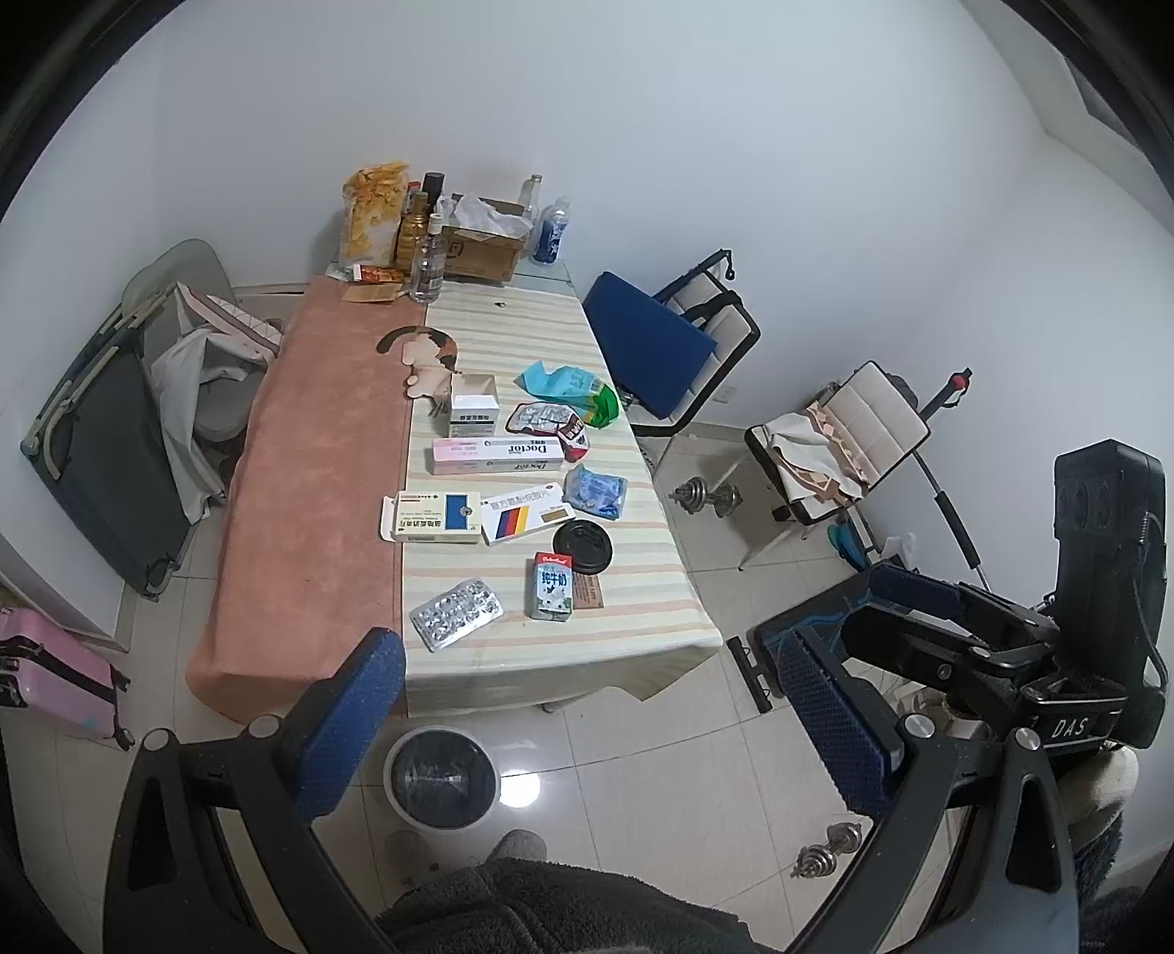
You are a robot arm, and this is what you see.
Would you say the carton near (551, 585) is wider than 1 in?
Yes

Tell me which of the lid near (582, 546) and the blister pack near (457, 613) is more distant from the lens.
The lid.

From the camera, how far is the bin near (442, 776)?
It's roughly 89.5 cm from the lens.

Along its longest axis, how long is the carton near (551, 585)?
It's about 9.0 cm long.

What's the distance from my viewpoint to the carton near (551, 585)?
It's about 57.4 cm away.

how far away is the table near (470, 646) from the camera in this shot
About 52.0 cm from the camera.

